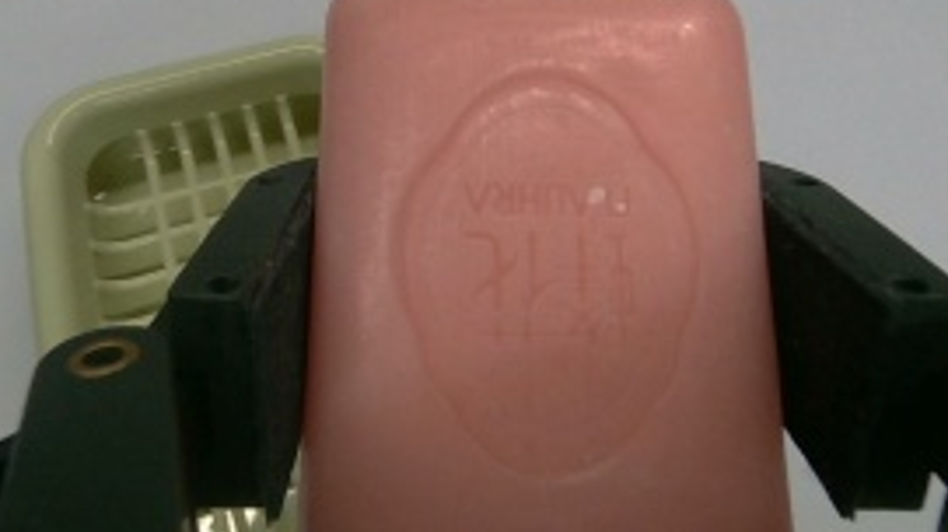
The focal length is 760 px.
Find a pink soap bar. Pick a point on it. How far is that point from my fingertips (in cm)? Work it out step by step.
Where the fingertips would meet: at (512, 222), depth: about 11.4 cm
Pink soap bar: at (543, 425), depth: about 7.6 cm
Ahead = object depth - fingertip depth = 7.6 - 11.4 = -3.8 cm
Right of the fingertips: about 0.0 cm
Down from the fingertips: about 1.8 cm
Total distance = sqrt(ahead^2 + right^2 + down^2) = sqrt((-3.8)^2 + 0.0^2 + 1.8^2) = 4.2 cm
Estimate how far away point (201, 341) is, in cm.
6.7
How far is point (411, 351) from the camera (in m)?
0.077
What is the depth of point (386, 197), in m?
0.080
